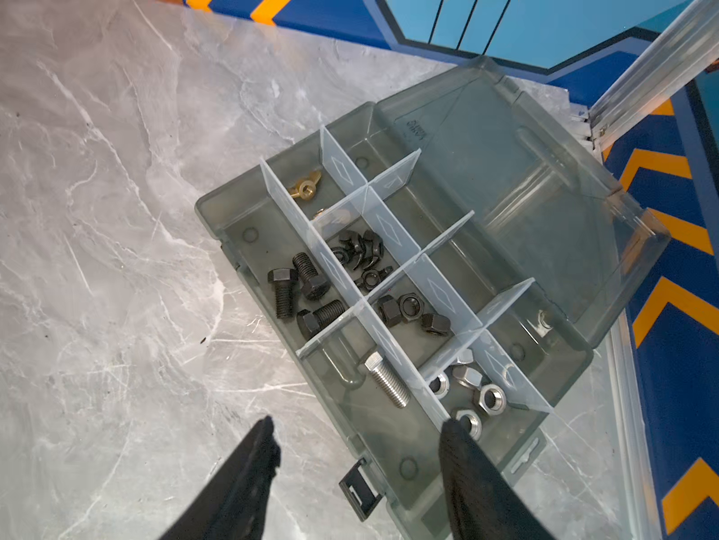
Give the pixel coordinates of a silver bolt. (386, 385)
Estimate the distance between the camera and the organiser box seen at (215, 205). I need it in inches. A rough figure will do. Roughly 10 inches.
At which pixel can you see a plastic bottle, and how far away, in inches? I can't see the plastic bottle here.
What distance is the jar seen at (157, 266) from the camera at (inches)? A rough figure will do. I can't answer that: there isn't a jar in the photo.
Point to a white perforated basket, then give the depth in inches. No white perforated basket in view, so I can't say.
